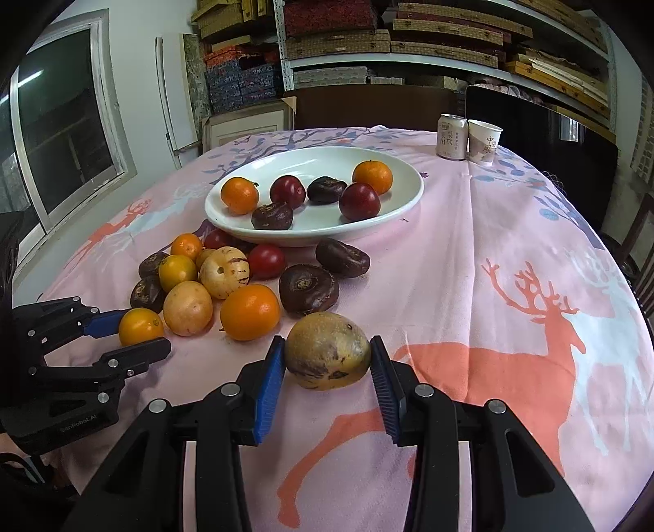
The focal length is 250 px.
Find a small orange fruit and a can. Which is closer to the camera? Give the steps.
Small orange fruit: at (250, 313), depth: about 15.0 cm
Can: at (453, 128), depth: about 37.2 cm
Comparison: 15.0 < 37.2
Answer: small orange fruit
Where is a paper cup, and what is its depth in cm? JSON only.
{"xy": [484, 135], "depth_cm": 34.6}
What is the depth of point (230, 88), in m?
1.169
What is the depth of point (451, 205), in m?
0.274
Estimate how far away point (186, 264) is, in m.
0.188
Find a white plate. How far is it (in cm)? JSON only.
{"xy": [330, 218], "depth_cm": 25.5}
